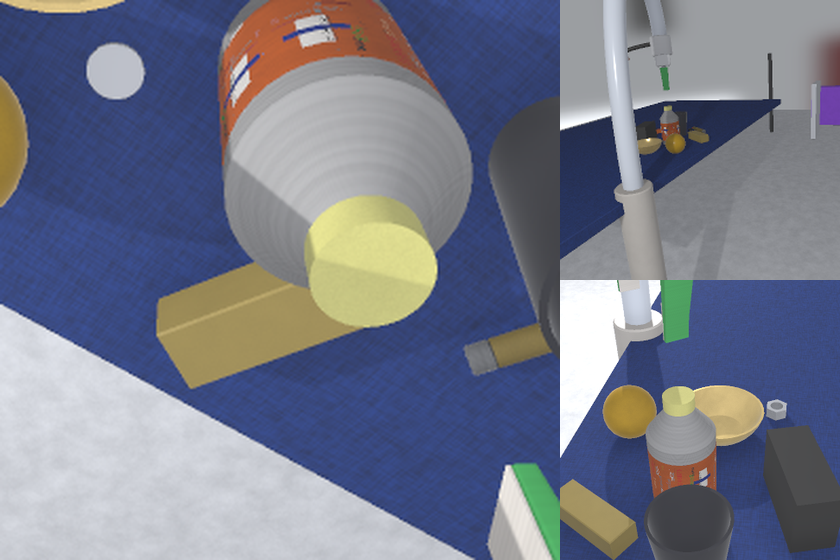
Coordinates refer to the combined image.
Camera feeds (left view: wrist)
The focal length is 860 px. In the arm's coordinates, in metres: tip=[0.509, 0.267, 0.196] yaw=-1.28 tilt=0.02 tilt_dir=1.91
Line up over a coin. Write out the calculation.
Coin: pixel (114, 70)
Where the gripper would land: (200, 81)
Error right in the picture ≈ -0.032 m
Error up in the picture ≈ 0.006 m
Picture right, in the arm's axes = (cos(yaw), sin(yaw)) = (cos(-1.28), sin(-1.28)) = (0.287, -0.958)
Picture up, in the arm's axes = (-sin(yaw), cos(yaw)) = (0.958, 0.287)
Move = error right × picture right + error up × picture up = -0.032 × (0.287, -0.958) + 0.006 × (0.958, 0.287) = (-0.003, 0.032) m
Goal = tip + move = (0.509, 0.267) + (-0.003, 0.032) = (0.506, 0.299) m
Length of the move = √((-0.003)² + 0.032²) = 0.032 m
Lined up to begin with (within 0.02 m)? 0.032 ≥ 0.02, so no
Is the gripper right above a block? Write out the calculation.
Block: pixel (239, 324)
Where the gripper would land: (200, 81)
Error right in the picture ≈ 0.013 m
Error up in the picture ≈ -0.095 m
Picture right, in the arm's axes = (cos(yaw), sin(yaw)) = (cos(-1.28), sin(-1.28)) = (0.287, -0.958)
Picture up, in the arm's axes = (-sin(yaw), cos(yaw)) = (0.958, 0.287)
Move = error right × picture right + error up × picture up = 0.013 × (0.287, -0.958) + (-0.095) × (0.958, 0.287) = (-0.087, -0.040) m
Goal = tip + move = (0.509, 0.267) + (-0.087, -0.040) = (0.422, 0.227) m
Length of the move = √((-0.087)² + (-0.040)²) = 0.096 m
Lined up (within 0.02 m)? 0.096 ≥ 0.02, so no
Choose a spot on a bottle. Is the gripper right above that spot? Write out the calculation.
Bottle: pixel (337, 151)
Where the gripper would land: (200, 81)
Error right in the picture ≈ 0.035 m
Error up in the picture ≈ 0.025 m (as if seen from straight overhead; perspective puts the point's pixel below the landing spot)
Picture right, in the arm's axes = (cos(yaw), sin(yaw)) = (cos(-1.28), sin(-1.28)) = (0.287, -0.958)
Picture up, in the arm's axes = (-sin(yaw), cos(yaw)) = (0.958, 0.287)
Move = error right × picture right + error up × picture up = 0.035 × (0.287, -0.958) + 0.025 × (0.958, 0.287) = (0.034, -0.026) m
Goal = tip + move = (0.509, 0.267) + (0.034, -0.026) = (0.543, 0.241) m
Length of the move = √(0.034² + (-0.026)²) = 0.043 m
Lined up (within 0.02 m)? 0.043 ≥ 0.02, so no
